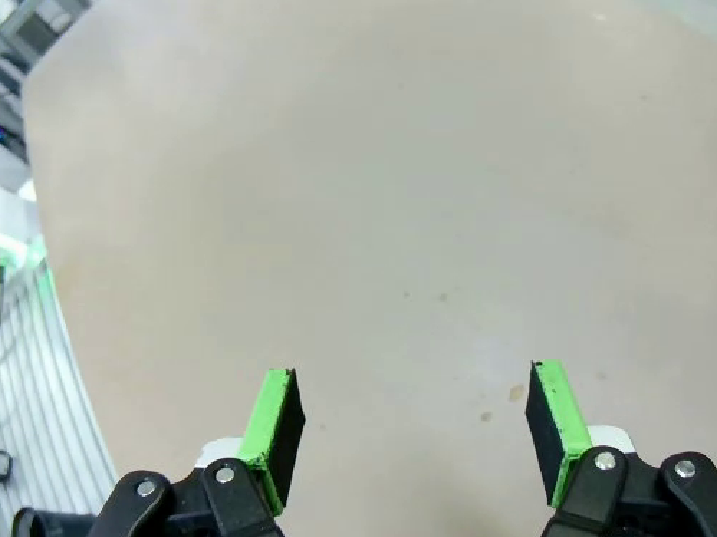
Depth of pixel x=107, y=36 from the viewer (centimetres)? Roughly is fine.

About 72 centimetres

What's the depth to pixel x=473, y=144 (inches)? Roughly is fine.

About 15 inches

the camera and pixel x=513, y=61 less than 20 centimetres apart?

No

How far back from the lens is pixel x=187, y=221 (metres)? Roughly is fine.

About 0.46 metres

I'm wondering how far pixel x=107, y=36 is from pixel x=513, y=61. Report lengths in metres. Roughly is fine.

About 0.66 metres

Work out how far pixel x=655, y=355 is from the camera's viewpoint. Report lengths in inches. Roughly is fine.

About 11 inches

